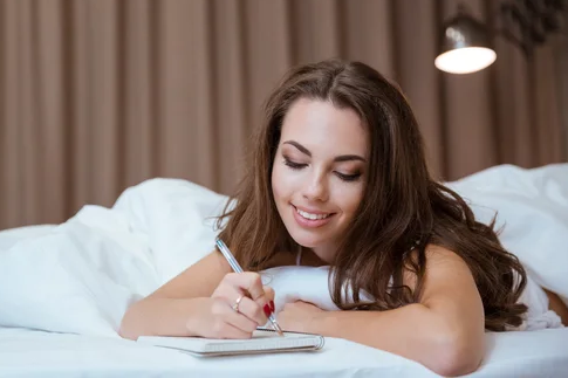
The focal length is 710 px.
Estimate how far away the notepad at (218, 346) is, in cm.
88.9
